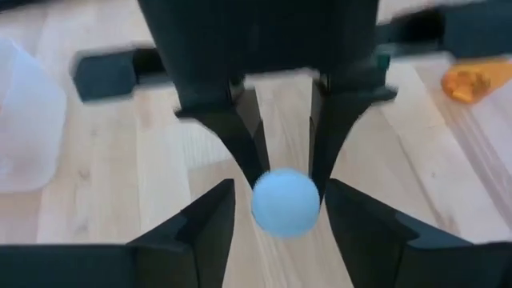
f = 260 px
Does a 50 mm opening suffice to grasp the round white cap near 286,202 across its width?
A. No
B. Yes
B. Yes
